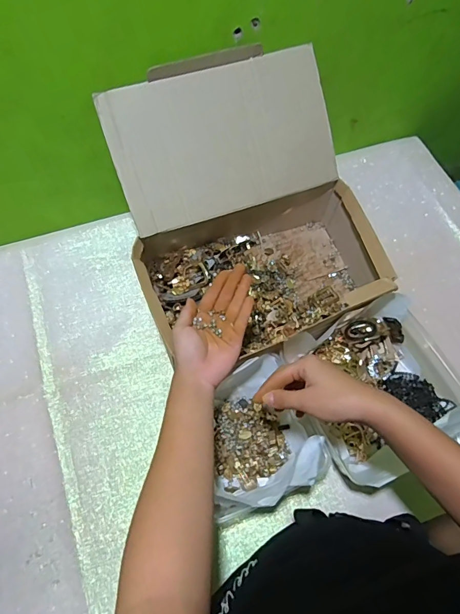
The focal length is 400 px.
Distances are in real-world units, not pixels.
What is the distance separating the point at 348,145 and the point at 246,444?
58.5cm

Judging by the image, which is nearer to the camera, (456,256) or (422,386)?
(422,386)

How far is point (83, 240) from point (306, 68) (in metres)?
0.44

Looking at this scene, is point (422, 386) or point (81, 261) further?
point (81, 261)

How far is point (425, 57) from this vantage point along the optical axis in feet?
2.19

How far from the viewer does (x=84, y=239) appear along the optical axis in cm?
68.7

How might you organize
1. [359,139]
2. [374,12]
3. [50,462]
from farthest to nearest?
[359,139], [374,12], [50,462]

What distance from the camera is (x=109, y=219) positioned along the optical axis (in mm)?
696

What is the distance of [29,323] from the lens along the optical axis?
0.62 m

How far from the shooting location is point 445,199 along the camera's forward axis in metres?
0.72

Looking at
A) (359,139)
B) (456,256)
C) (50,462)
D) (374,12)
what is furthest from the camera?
(359,139)

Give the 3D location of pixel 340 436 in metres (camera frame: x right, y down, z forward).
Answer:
(0.143, 0.168, 0.516)

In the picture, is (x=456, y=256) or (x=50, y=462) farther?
(x=456, y=256)

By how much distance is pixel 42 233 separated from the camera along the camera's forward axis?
689 millimetres

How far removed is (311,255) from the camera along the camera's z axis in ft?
2.21

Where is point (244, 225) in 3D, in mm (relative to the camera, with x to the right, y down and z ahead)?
(23, -130, 634)

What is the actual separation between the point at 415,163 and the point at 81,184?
0.61 m

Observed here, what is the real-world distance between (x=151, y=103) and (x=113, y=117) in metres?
0.06

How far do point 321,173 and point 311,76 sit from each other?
0.437ft

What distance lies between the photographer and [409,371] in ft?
1.91

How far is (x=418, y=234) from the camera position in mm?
693

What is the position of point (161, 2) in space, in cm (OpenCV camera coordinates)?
(-7.5, -33.2, 43.7)

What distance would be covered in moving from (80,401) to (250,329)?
0.855 feet
